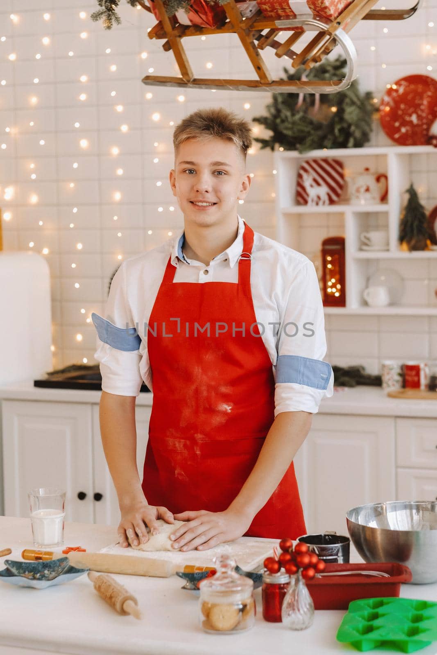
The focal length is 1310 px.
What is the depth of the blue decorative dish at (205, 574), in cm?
223.8
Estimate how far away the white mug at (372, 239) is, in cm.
398.8
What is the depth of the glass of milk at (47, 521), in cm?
247.9
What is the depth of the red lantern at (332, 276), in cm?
407.0
